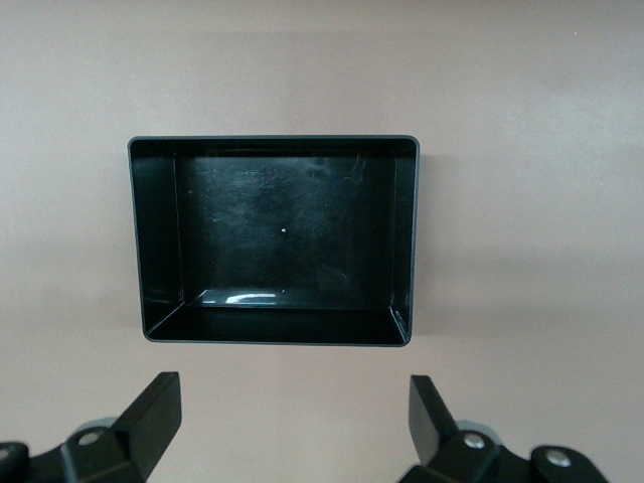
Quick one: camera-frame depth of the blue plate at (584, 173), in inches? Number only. Not in frame
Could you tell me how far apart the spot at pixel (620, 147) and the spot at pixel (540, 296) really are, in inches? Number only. 8.6
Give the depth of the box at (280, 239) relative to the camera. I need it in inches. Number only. 21.4
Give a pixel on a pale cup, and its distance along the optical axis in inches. No pale cup in view
